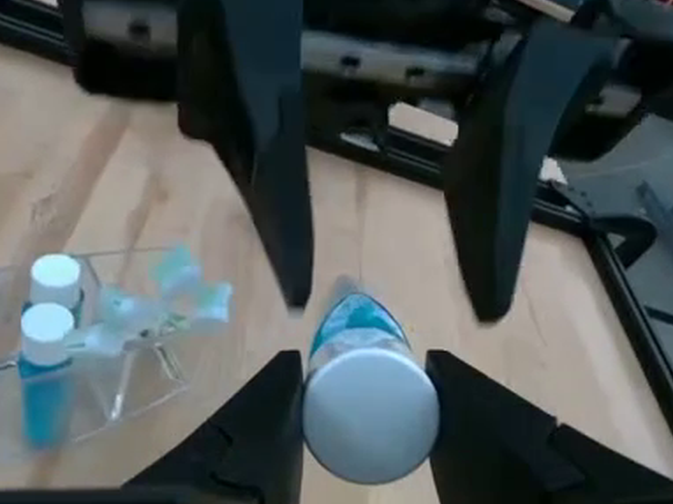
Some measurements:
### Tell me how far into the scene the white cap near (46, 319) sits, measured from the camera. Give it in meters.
I'd estimate 0.255 meters.

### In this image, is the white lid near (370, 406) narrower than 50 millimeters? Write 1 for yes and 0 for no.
1

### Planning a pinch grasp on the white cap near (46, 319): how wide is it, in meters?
0.019 meters

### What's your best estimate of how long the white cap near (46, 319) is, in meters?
Around 0.028 meters long.

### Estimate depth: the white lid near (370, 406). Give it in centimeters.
It's 8.4 centimeters away.

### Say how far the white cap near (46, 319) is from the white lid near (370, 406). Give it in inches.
Estimated: 8.4 inches.

